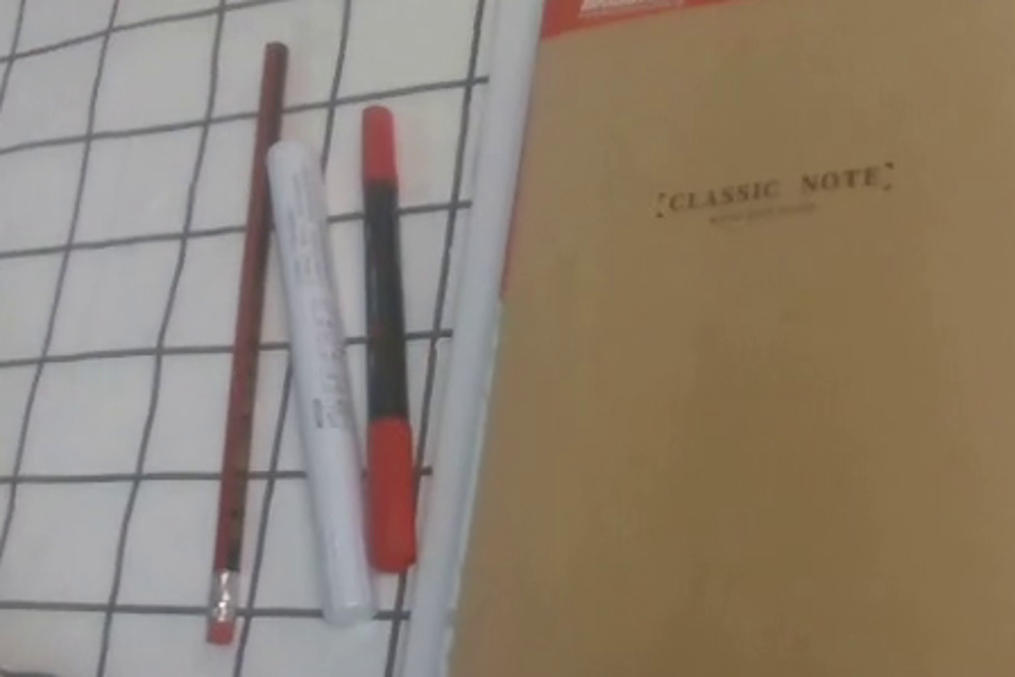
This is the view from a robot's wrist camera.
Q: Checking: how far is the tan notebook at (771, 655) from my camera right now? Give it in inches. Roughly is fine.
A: The camera is separated from the tan notebook at (771, 655) by 11 inches.
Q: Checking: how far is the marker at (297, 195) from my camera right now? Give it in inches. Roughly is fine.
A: The estimated depth of the marker at (297, 195) from the camera is 16 inches.
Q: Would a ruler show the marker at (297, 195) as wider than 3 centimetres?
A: no
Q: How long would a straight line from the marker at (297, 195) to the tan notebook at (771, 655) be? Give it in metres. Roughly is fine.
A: The marker at (297, 195) and the tan notebook at (771, 655) sit about 0.21 metres from each other.
